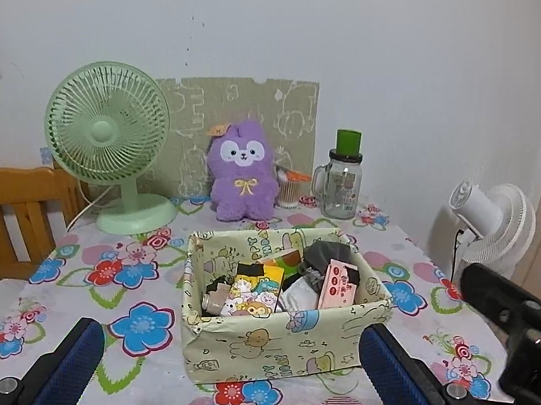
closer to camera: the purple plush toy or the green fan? Looks like the green fan.
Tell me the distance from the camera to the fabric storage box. Around 26 cm.
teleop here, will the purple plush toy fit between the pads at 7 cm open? Nope
